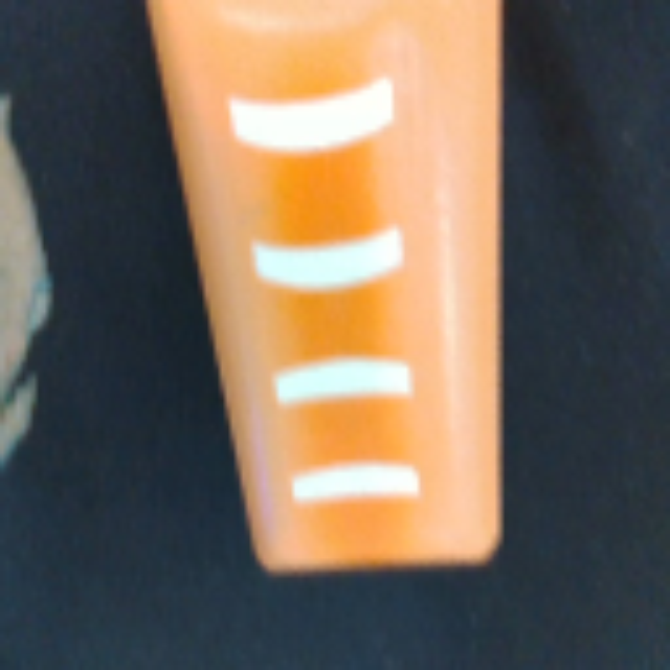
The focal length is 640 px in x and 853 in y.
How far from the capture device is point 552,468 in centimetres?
11.3

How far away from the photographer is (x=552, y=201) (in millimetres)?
96

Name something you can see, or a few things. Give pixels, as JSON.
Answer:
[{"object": "scored toy bread loaf", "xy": [337, 274]}]

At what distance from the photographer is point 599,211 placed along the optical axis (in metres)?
0.097

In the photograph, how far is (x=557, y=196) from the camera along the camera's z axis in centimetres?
9.6

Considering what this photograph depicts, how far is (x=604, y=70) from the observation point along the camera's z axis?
3.52 inches
